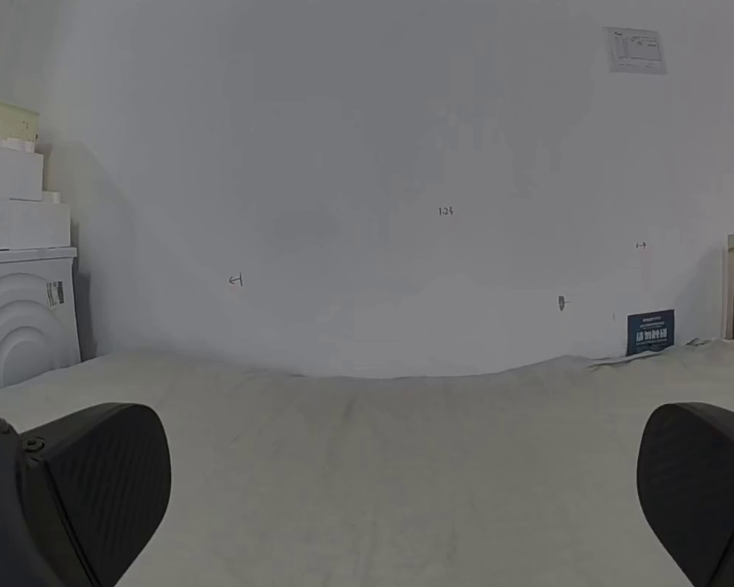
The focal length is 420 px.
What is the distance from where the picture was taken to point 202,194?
1.269 m

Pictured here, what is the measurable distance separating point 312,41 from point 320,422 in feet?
3.576

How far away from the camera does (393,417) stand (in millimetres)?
909

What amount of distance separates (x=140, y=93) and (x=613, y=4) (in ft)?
5.549

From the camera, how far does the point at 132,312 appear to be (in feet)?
4.487

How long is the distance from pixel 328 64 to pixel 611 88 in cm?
90.3

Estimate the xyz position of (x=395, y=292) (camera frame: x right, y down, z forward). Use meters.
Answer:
(0.081, -0.002, 1.226)

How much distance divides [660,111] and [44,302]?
2.059 meters

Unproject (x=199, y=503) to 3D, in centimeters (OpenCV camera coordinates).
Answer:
(-25.1, 32.6, 57.1)

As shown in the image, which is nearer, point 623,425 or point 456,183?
point 623,425

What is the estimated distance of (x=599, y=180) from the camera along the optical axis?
1100 mm

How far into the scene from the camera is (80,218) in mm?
1358

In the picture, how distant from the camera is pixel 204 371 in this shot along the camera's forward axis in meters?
1.191

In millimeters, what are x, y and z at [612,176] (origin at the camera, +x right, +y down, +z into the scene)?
(741, -326, 1092)

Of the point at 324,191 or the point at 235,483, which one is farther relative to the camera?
the point at 324,191

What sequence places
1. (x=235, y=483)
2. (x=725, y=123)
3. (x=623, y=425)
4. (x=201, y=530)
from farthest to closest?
(x=725, y=123)
(x=623, y=425)
(x=235, y=483)
(x=201, y=530)

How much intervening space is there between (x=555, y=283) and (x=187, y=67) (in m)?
1.392

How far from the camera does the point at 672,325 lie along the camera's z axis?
3.713 ft

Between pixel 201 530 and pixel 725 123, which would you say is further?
pixel 725 123

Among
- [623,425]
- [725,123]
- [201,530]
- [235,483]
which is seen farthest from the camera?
[725,123]

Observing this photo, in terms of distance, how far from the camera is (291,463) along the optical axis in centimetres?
71.3

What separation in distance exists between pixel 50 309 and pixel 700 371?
1.874 metres

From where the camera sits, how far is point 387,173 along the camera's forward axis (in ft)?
3.873
